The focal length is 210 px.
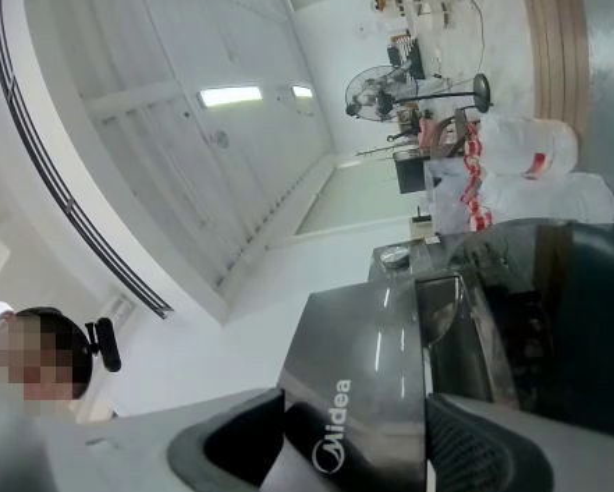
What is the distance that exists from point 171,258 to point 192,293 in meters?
0.316

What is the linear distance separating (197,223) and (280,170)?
2.039 m

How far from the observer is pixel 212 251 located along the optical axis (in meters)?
2.206

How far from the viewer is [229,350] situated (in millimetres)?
1520

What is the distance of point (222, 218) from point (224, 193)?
311 mm

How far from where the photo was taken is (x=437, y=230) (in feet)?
4.894

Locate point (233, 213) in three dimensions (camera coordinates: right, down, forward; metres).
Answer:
(-0.880, -0.392, 2.576)

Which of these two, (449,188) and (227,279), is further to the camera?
(227,279)

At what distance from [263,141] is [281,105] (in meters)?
1.307

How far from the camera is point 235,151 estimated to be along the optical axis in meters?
2.757

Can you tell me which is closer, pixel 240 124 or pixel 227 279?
pixel 227 279

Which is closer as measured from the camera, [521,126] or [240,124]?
[521,126]

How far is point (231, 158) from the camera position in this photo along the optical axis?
8.800ft

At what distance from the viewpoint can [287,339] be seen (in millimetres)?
1369

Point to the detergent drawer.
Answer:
[359,353]

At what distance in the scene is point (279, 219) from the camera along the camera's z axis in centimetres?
310.8

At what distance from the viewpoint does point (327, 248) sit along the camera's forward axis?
210.9cm

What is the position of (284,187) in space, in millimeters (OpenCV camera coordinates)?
(-397, -1016, 3762)
